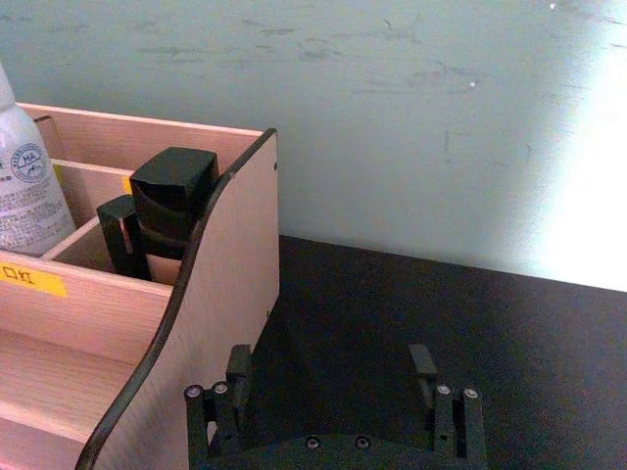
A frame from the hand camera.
The white bottle @ (x=24, y=187) is at a depth of 7.2 in.
When the point at (x=63, y=231) and the point at (x=467, y=158) are compared by camera distance, the farther is the point at (x=467, y=158).
Along the camera's viewing axis, the point at (x=332, y=217) is 14.7 in out.
Of the point at (x=624, y=151) and the point at (x=208, y=227), the shallower in depth is the point at (x=208, y=227).
The 3D distance between the white bottle @ (x=24, y=187) and the point at (x=332, y=217) comes to 9.8 in.
In camera coordinates, the point at (x=330, y=83) has a depth of 12.0 in.
The distance separating the point at (x=63, y=231) and the point at (x=330, y=83) is roughly 8.5 in.
